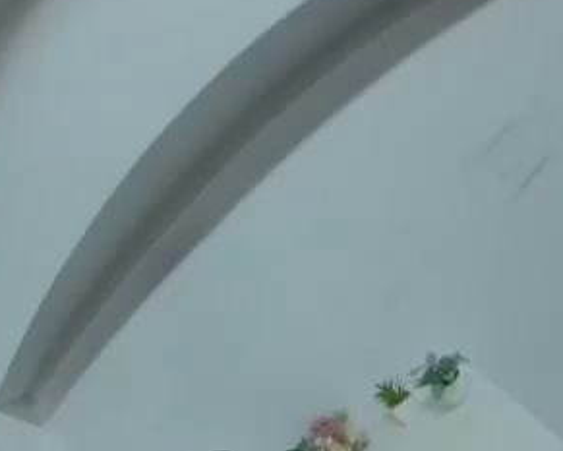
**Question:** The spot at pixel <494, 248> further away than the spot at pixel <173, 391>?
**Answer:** No

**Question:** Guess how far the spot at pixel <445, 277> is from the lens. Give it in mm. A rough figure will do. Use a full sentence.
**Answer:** Measured from the camera, the spot at pixel <445, 277> is 524 millimeters away.

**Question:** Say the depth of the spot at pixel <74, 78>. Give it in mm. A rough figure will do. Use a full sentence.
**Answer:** Looking through the camera, the spot at pixel <74, 78> is about 738 millimeters away.

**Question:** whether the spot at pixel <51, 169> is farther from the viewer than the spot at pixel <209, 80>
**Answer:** Yes

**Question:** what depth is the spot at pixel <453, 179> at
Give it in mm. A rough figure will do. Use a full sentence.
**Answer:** From where the picture was taken, the spot at pixel <453, 179> is about 561 millimeters away.

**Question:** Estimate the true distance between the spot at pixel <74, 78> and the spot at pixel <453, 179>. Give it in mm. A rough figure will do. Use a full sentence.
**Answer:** Going straight from the spot at pixel <74, 78> to the spot at pixel <453, 179> covers 1000 millimeters.

